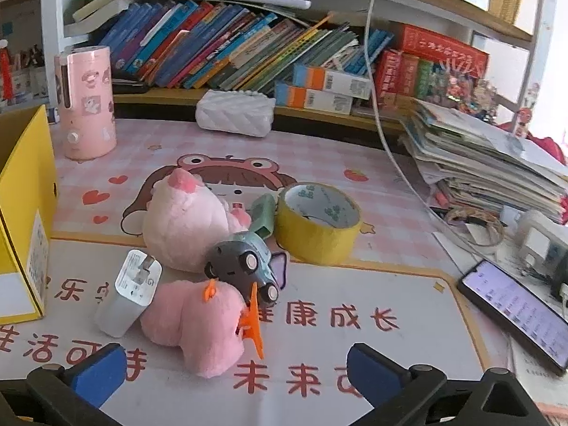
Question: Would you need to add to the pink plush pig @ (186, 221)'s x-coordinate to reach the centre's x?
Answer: yes

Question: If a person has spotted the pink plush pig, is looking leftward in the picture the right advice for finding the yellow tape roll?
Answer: no

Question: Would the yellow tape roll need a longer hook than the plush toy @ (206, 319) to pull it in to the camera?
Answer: yes

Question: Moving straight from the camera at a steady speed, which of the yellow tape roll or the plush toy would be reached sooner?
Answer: the plush toy

